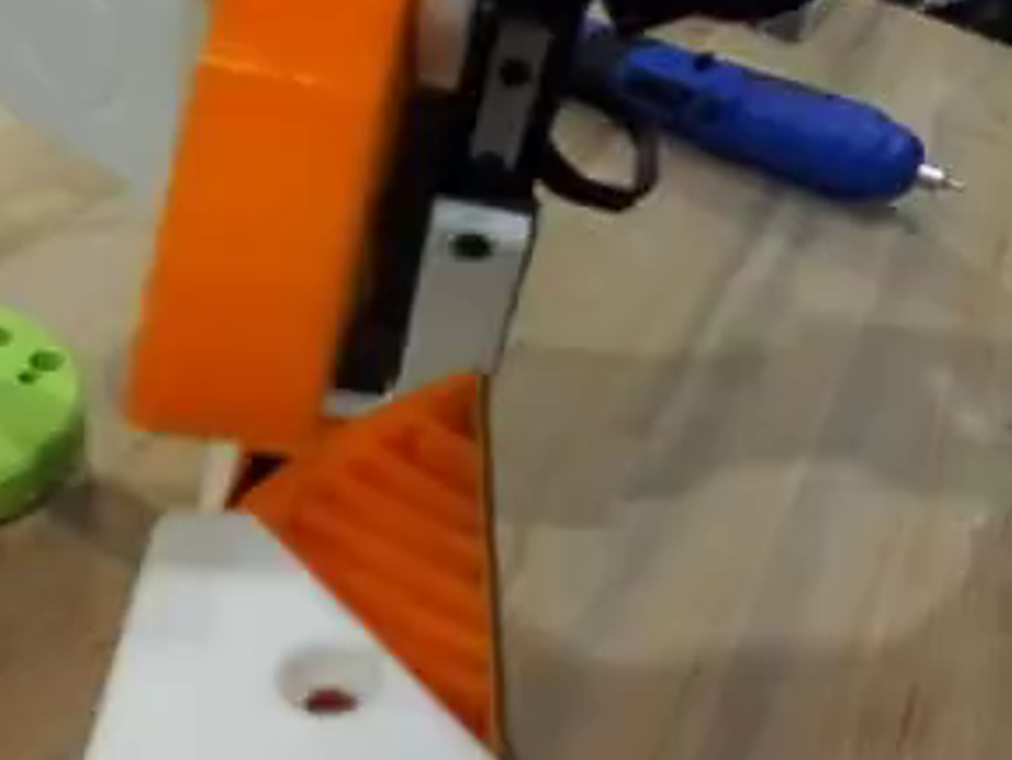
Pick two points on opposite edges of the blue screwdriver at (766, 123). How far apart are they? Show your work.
Physical size ≈ 4.3 cm
Edges: (754, 165), (781, 79)
Apparent size = √((781 − 754)² + (165 − 79)²) = 90 px
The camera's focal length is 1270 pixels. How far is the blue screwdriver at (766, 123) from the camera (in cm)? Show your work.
Depth = focal length × physical size ÷ apparent size = 1270 × 4.3 ÷ 90 = 60.7 cm
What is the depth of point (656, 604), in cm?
39.3
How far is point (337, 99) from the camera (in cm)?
13.0
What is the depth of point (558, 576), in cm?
39.2
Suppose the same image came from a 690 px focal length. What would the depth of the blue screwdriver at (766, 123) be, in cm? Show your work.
Depth = focal length × physical size ÷ apparent size = 690 × 4.3 ÷ 90 = 33.0 cm
